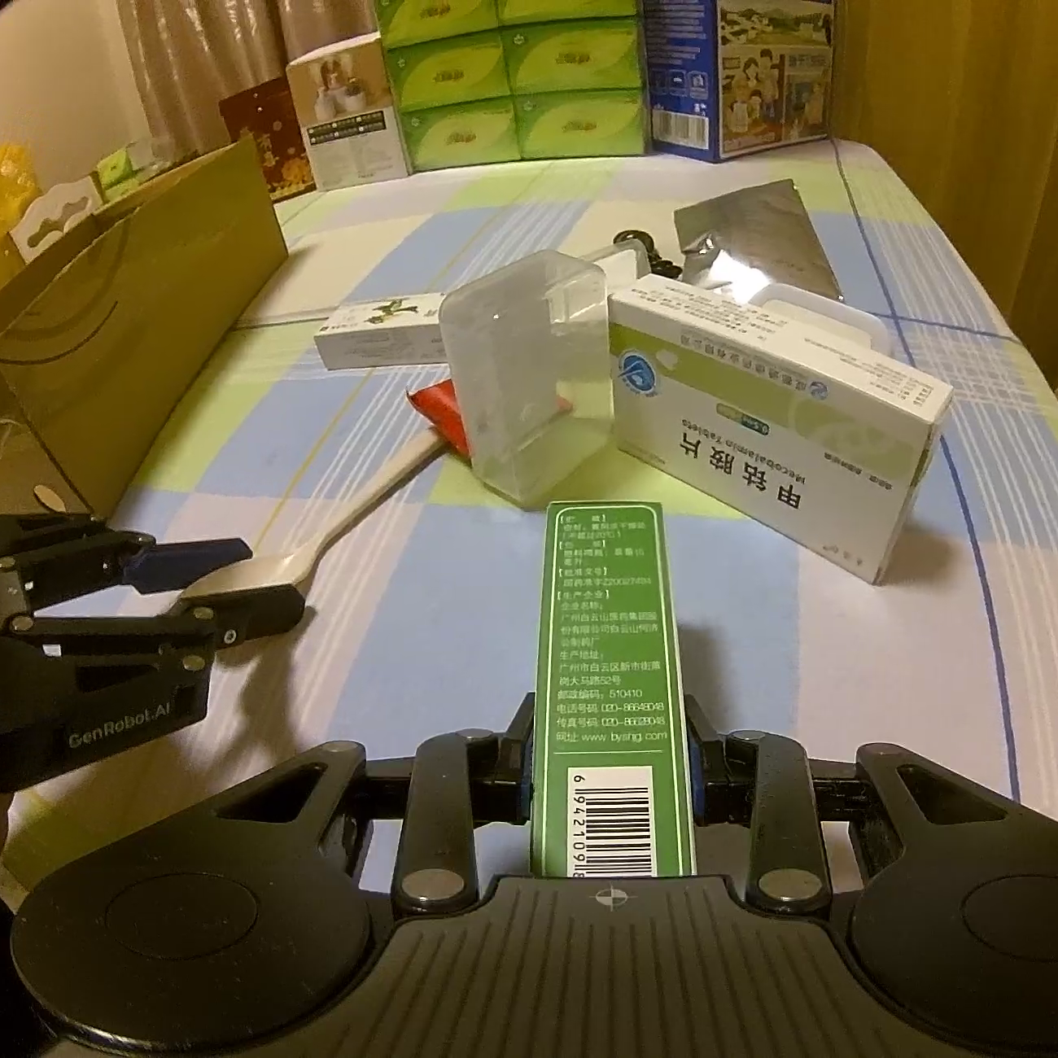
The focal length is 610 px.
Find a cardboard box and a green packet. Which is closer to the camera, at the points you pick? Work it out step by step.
Cardboard box: at (343, 97), depth ~ 47.9 cm
Green packet: at (609, 802), depth ~ 9.3 cm
Depths: 9.3 < 47.9
Closer: green packet
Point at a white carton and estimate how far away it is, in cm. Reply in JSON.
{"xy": [388, 332], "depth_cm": 30.5}
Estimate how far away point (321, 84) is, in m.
0.463
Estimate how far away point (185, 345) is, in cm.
32.9
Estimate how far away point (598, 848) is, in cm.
8.8
